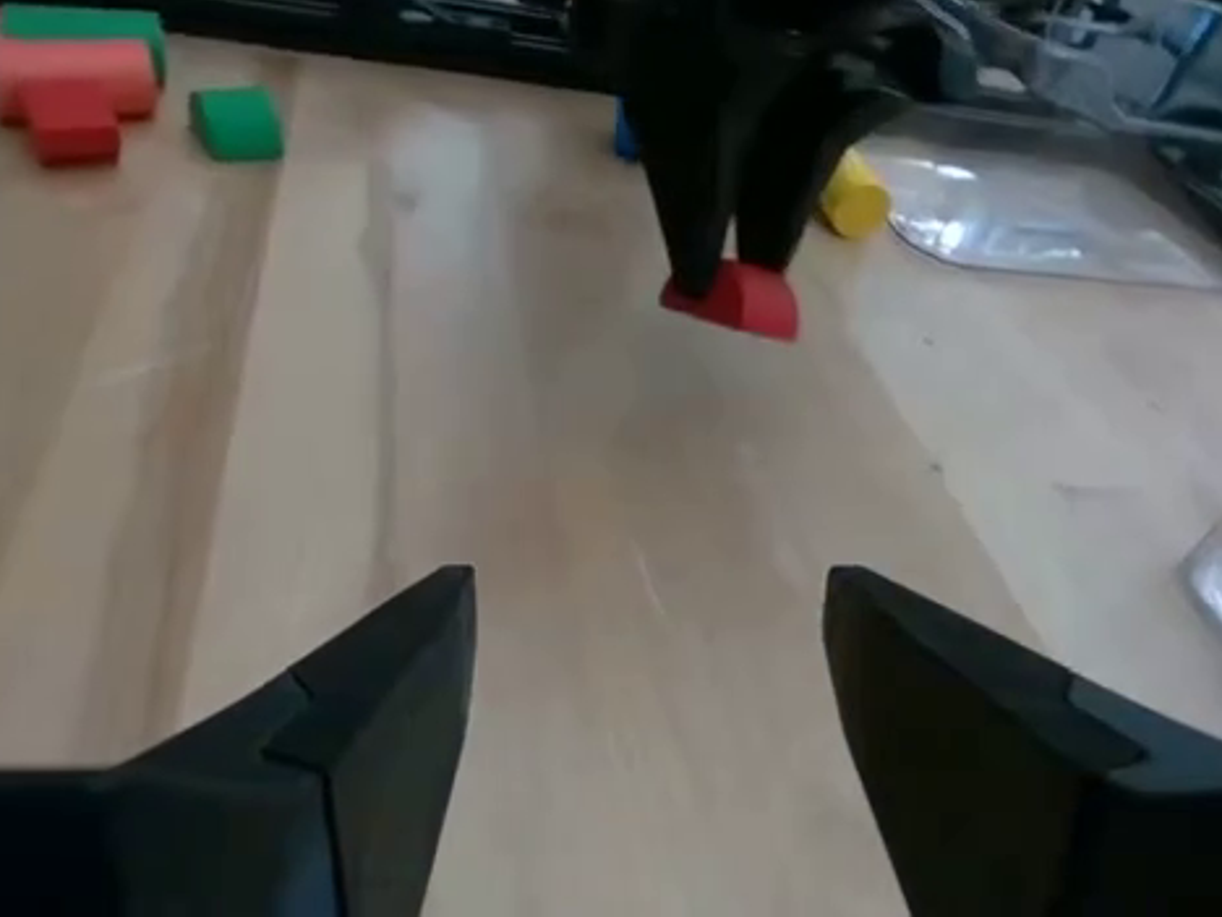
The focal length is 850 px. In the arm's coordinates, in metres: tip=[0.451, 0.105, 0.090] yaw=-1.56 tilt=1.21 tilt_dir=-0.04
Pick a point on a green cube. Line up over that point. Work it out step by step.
Green cube: pixel (233, 111)
Going straight down, the gripper lands at: (555, 898)
Gap right in the picture ≈ -0.145 m
Gap up in the picture ≈ 0.294 m
Picture right, in the arm's axes = (cos(yaw), sin(yaw)) = (cos(-1.56), sin(-1.56)) = (0.011, -1.000)
Picture up, in the arm's axes = (-sin(yaw), cos(yaw)) = (1.000, 0.011)
Move = gap right · picture right + gap up · picture up = -0.145 · (0.011, -1.000) + 0.294 · (1.000, 0.011) = (0.292, 0.148) m
Goal = tip + move = (0.451, 0.105) + (0.292, 0.148) = (0.743, 0.253) m
Length of the move = √(0.292² + 0.148²) = 0.327 m
Lined up already (within 0.02 m)? 0.327 ≥ 0.02, so no
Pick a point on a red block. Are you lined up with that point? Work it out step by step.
Red block: pixel (66, 105)
Going straight down, the gripper lands at: (555, 898)
Gap right in the picture ≈ -0.200 m
Gap up in the picture ≈ 0.266 m
Picture right, in the arm's axes = (cos(yaw), sin(yaw)) = (cos(-1.56), sin(-1.56)) = (0.011, -1.000)
Picture up, in the arm's axes = (-sin(yaw), cos(yaw)) = (1.000, 0.011)
Move = gap right · picture right + gap up · picture up = -0.200 · (0.011, -1.000) + 0.266 · (1.000, 0.011) = (0.264, 0.203) m
Goal = tip + move = (0.451, 0.105) + (0.264, 0.203) = (0.715, 0.308) m
Length of the move = √(0.264² + 0.203²) = 0.333 m
Lined up (within 0.02 m)? 0.333 ≥ 0.02, so no
